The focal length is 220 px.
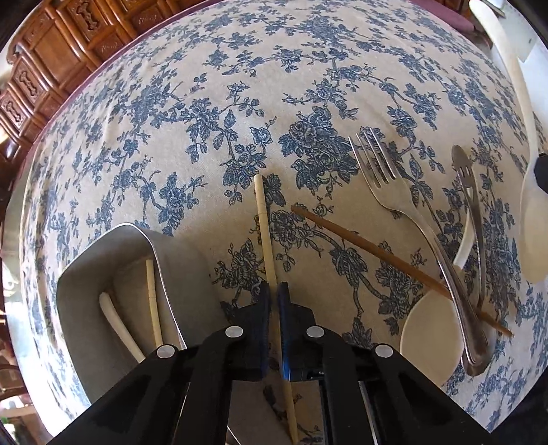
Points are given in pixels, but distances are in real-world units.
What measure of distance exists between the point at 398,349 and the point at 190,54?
0.376 m

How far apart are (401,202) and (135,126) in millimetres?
266

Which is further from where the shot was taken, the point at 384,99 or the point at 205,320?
the point at 384,99

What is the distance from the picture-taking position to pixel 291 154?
0.149 m

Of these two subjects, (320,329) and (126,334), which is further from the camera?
(126,334)

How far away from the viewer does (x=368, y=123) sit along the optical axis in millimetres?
148

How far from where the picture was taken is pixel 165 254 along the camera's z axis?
0.098 m

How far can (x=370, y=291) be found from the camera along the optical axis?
12.0 centimetres

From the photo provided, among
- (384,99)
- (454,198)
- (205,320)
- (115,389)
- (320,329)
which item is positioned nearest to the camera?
(115,389)

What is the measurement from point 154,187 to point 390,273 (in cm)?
18.9

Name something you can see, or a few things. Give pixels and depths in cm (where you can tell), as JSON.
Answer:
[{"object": "white handle", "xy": [118, 325], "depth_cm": 12.9}, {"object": "grey organizer tray", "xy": [138, 241], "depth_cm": 11.5}, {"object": "steel fork", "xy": [411, 212], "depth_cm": 12.7}, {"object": "steel slotted spoon", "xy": [475, 212]}, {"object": "cream chopstick", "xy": [265, 226], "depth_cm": 13.9}, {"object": "brown chopstick", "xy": [382, 255], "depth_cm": 12.4}]

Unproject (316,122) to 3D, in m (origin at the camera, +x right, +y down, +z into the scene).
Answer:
(0.032, -0.077, 0.154)

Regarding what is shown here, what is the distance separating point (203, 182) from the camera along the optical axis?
0.157m

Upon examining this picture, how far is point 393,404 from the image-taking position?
38 mm

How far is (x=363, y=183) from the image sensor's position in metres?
0.137

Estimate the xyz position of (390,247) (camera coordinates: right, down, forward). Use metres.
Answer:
(0.073, 0.015, 0.124)

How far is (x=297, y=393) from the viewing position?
11.0 centimetres
